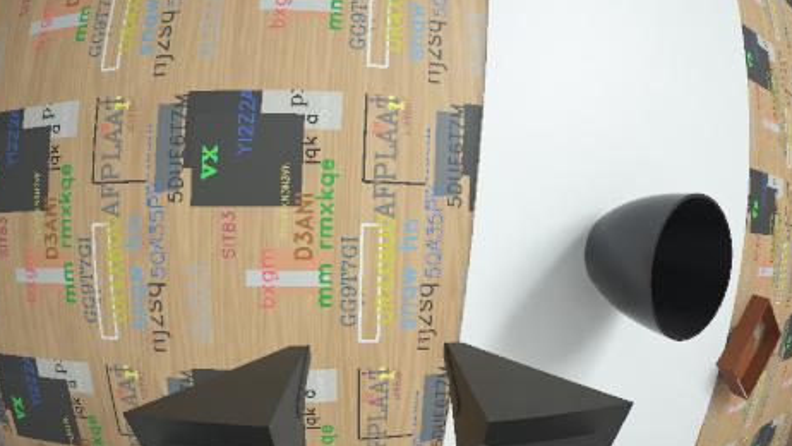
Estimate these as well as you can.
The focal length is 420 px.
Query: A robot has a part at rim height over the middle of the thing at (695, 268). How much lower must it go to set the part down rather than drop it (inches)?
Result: 3.1 inches
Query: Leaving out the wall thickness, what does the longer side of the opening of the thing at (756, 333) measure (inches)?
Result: 3.5 inches
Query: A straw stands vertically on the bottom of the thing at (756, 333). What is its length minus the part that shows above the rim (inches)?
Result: 0.9 inches
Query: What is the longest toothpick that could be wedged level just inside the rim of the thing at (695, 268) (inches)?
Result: 3.4 inches
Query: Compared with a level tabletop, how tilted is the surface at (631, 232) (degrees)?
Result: 86 degrees
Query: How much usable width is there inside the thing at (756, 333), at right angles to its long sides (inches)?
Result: 2.8 inches
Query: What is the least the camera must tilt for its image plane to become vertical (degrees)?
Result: 77 degrees
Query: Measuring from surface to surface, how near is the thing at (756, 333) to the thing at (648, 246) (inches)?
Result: 6.7 inches
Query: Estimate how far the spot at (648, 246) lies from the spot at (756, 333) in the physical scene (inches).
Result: 13.2 inches
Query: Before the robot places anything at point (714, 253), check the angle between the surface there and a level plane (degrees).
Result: 88 degrees
